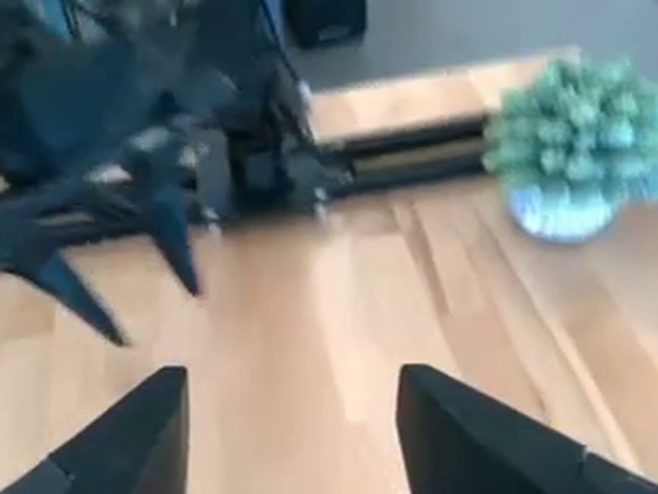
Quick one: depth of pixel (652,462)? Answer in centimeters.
48.9 cm.
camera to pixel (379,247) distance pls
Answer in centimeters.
64.6 cm.
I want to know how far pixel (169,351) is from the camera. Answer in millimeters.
572 mm.
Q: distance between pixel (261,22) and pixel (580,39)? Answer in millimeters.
2035 mm.
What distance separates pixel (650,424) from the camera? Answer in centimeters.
51.0 cm.
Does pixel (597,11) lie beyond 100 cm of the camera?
Yes.
